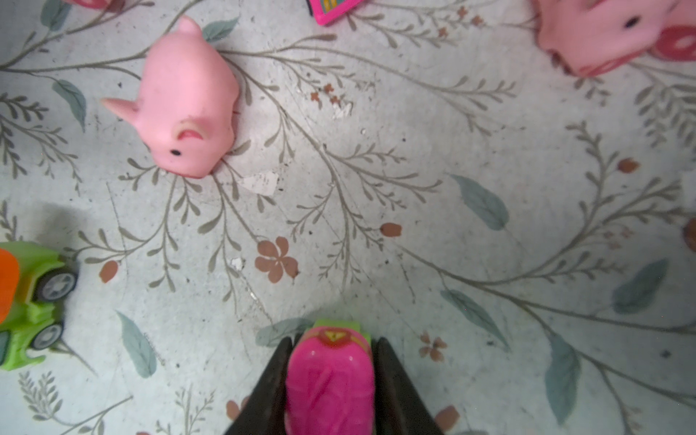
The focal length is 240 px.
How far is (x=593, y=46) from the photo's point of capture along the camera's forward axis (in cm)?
7.6

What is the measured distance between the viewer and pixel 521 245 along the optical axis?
0.091 m

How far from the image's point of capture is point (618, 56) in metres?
0.076

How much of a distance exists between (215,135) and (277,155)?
0.078 ft

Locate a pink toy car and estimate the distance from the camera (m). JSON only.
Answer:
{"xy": [329, 384], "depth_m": 0.069}

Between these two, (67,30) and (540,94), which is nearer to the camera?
(540,94)

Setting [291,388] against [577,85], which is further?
[577,85]

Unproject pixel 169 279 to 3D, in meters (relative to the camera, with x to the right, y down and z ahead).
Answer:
(-0.072, 0.028, 0.107)

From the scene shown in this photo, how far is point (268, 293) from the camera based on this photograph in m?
0.102

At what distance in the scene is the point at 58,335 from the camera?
0.111m

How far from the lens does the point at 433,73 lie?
0.095 metres

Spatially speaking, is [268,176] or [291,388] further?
[268,176]

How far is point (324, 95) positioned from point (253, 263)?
0.235 feet

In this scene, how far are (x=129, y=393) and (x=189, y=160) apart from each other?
10.3 cm

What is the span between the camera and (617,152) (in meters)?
0.088

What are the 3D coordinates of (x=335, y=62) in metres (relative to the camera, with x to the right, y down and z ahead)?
(0.000, -0.057, 0.099)

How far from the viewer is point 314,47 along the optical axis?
100 mm

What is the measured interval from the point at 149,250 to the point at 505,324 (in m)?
0.149
